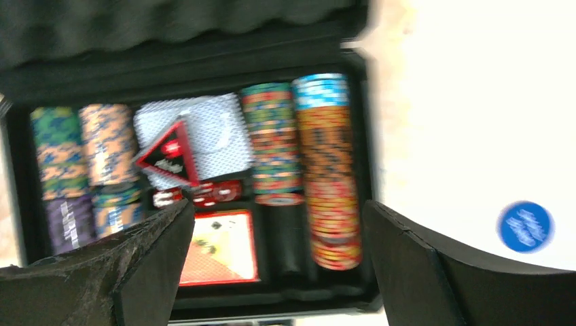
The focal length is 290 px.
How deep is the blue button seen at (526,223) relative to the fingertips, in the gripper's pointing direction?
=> I'd say 0.054 m.
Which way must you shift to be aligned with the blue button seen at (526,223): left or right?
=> Looks like right.
